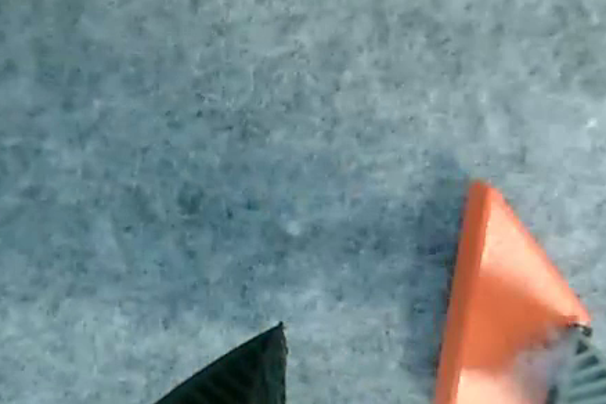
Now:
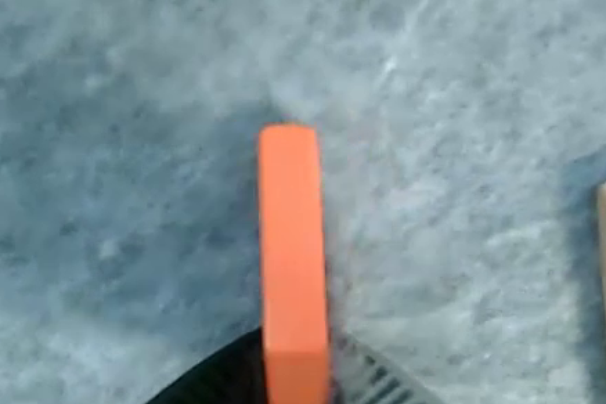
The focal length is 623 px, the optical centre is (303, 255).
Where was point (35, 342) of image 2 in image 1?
[171, 308]
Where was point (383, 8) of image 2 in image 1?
[594, 77]
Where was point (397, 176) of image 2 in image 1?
[559, 222]
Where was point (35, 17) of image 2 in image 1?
[301, 12]
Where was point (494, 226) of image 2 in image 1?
out of view
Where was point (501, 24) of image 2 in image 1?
out of view
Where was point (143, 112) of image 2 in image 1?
[361, 115]
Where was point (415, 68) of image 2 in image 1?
[605, 132]
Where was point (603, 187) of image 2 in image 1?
out of view
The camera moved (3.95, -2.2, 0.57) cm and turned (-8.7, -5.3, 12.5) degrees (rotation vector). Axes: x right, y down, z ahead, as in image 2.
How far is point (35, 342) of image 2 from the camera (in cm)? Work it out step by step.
In image 1: (171, 308)
Lens distortion: small
Corrected for the turn = (171, 308) rotated by (8.7, 5.3, -12.5) degrees = (234, 234)
Disparity in x = 234 - 35 = 199 px
Pixels from centre = 234 - 303 = -69 px
Depth = (focal length * move right - pixels from centre * move ahead) / disparity = (623 * 3.95 - (-69) * 0.57) / 199 = (2460.85 - (-39.33)) / 199 = 2500.18 / 199 = 12.6 cm
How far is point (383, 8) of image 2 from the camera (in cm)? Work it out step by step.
In image 1: (594, 77)
Lens distortion: small
Corrected for the turn = (594, 77) rotated by (8.7, 5.3, -12.5) degrees = (627, -116)
Disparity in x = 627 - 383 = 244 px
Pixels from centre = 627 - 303 = 324 px
Depth = (focal length * move right - pixels from centre * move ahead) / disparity = (623 * 3.95 - 324 * 0.57) / 244 = (2460.85 - 184.68) / 244 = 2276.17 / 244 = 9.3 cm
